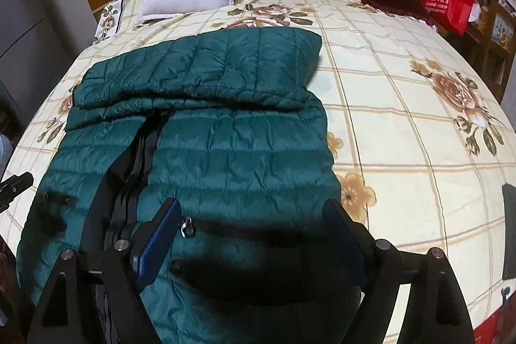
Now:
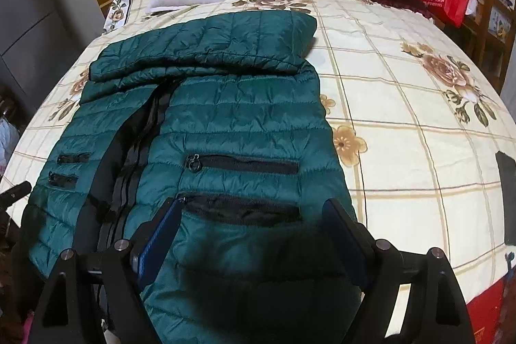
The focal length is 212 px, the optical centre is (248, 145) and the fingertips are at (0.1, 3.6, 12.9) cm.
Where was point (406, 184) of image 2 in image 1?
[415, 238]
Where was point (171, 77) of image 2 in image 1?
[159, 110]
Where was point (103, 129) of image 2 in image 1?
[89, 169]
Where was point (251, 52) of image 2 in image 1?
[248, 86]
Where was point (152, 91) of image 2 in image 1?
[138, 126]
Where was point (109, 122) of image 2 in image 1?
[95, 161]
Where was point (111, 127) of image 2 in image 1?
[97, 169]
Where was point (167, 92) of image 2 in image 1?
[154, 130]
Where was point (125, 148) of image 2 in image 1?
[112, 198]
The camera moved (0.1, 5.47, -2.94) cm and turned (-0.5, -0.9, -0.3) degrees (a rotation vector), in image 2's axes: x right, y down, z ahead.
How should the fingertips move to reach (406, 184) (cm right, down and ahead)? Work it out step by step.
Same point in image 1: (415, 238)
Lens distortion: too large to triangulate
Depth by eye ≈ 18.5 cm
Right of the camera ≈ 17.7 cm
Down from the camera ≈ 4.3 cm
From the fingertips = (right, down, depth) − fingertips = (17.7, 4.3, 18.5) − (0.1, 3.6, 12.9) = (17.6, 0.7, 5.6) cm
Between the fingers? no
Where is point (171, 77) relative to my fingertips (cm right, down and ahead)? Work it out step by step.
Same point in image 1: (159, 110)
Lens distortion: too large to triangulate
Depth by eye ≈ 30.4 cm
Right of the camera ≈ -12.1 cm
Down from the camera ≈ -10.7 cm
From the fingertips = (right, down, depth) − fingertips = (-12.1, -10.7, 30.4) − (0.1, 3.6, 12.9) = (-12.2, -14.3, 17.5) cm
Between the fingers? no
